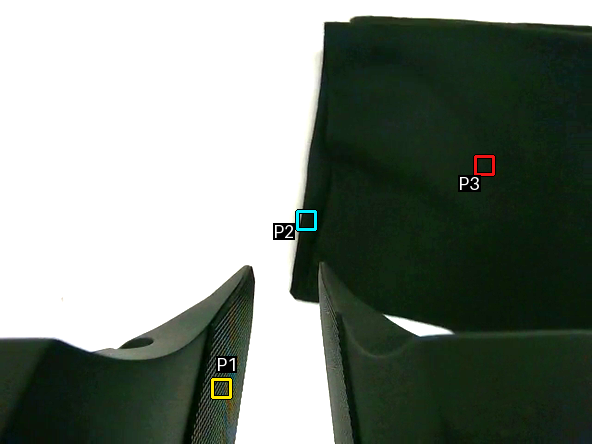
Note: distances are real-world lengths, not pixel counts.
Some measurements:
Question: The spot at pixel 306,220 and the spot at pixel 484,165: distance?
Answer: Approx. 10.8 centimetres

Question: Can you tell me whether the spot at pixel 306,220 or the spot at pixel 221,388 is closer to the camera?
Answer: The spot at pixel 221,388

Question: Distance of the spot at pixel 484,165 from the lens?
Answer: Approx. 20.5 centimetres

